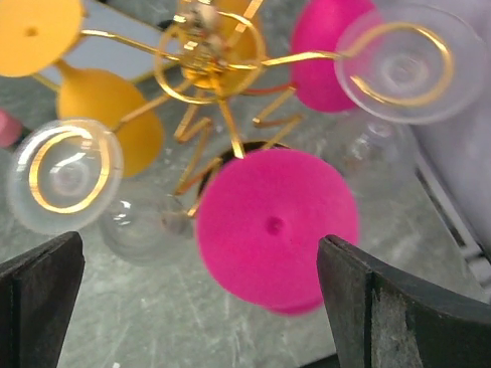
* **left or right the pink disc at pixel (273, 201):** Right.
